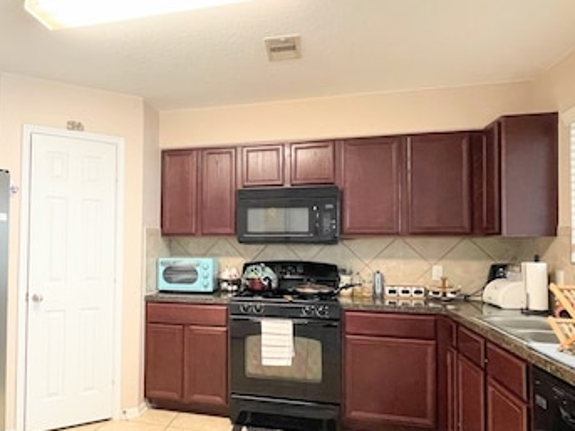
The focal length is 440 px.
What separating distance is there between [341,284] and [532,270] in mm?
1264

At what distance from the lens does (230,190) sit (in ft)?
11.8

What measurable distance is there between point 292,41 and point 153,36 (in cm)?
78

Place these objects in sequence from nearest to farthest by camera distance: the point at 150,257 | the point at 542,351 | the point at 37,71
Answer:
the point at 542,351 → the point at 37,71 → the point at 150,257

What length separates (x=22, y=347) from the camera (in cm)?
258

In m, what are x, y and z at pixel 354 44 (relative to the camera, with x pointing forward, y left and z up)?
(2.70, -0.34, 0.98)

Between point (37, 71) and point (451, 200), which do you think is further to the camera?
point (451, 200)

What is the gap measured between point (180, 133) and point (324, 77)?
1296 mm

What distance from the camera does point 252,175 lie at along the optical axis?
3600 mm

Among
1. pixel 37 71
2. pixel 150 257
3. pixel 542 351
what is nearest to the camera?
pixel 542 351

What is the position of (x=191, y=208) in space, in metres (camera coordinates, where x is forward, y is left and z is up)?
(3.61, 0.84, 0.05)

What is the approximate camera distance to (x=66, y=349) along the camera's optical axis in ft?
9.15

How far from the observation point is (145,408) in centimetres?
321

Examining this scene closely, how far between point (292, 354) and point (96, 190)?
1.84 m

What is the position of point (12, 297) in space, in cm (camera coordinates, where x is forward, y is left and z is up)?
(256, 182, -54)

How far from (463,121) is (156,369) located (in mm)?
2942

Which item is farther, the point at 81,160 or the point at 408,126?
the point at 408,126

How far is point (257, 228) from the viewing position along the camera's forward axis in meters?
3.51

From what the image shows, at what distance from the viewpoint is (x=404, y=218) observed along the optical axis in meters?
3.50

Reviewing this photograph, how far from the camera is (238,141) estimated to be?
144 inches

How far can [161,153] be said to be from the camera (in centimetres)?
370

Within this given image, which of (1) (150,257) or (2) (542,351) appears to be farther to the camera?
(1) (150,257)

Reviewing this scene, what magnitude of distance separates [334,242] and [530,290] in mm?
1234
